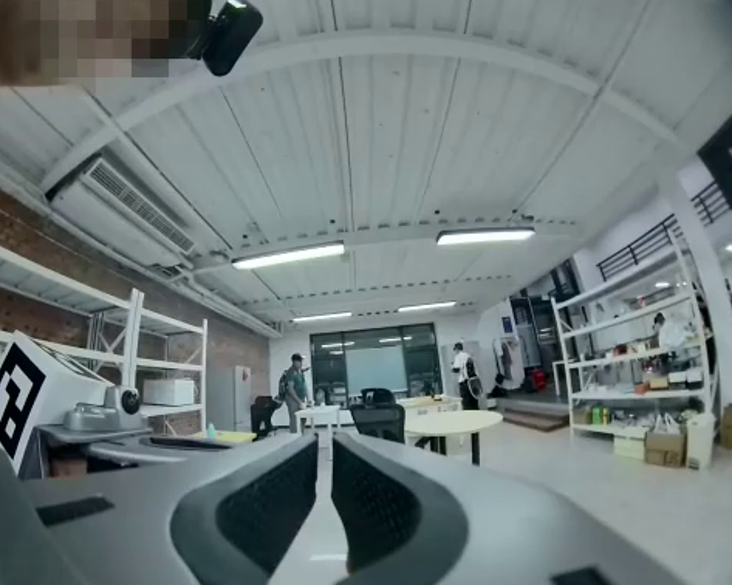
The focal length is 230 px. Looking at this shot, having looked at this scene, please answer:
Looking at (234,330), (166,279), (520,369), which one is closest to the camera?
(166,279)

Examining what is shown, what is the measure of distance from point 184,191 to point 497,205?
3369mm

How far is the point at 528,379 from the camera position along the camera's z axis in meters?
5.789

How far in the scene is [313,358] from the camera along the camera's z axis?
5.620 metres

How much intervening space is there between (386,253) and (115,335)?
356.5 centimetres

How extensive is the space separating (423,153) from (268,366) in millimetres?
5880

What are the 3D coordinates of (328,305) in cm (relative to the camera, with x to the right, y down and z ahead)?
(-76.9, 27.1, 480.3)

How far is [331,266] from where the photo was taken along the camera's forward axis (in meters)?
3.671

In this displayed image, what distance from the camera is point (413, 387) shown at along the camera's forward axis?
557.6 cm

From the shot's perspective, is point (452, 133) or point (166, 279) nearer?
point (452, 133)

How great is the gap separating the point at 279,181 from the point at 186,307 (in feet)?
7.968

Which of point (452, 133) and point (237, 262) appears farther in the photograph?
point (237, 262)

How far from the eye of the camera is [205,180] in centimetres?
166.7

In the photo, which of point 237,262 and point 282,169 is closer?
point 282,169

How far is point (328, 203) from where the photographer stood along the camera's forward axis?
2329 mm

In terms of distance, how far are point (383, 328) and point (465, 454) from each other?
3.562 m

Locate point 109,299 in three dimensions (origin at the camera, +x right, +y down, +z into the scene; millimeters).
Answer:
(-1822, -9, 1060)

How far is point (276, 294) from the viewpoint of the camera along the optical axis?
4371 millimetres

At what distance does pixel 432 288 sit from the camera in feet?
16.107

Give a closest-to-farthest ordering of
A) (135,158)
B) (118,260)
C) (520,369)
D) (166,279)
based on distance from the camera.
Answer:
1. (135,158)
2. (118,260)
3. (166,279)
4. (520,369)

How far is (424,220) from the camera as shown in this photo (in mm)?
2843

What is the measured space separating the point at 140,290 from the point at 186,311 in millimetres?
926

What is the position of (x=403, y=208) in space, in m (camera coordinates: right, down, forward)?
(0.425, -0.937, 2.583)
